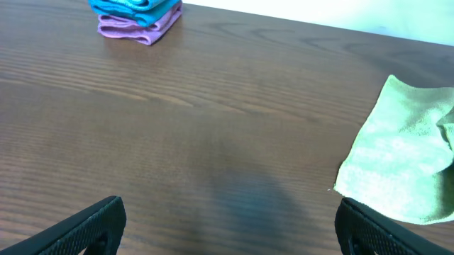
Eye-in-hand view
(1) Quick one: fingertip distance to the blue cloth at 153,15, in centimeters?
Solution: roughly 38.6 centimeters
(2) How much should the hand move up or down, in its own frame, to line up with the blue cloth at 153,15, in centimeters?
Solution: up 7.4 centimeters
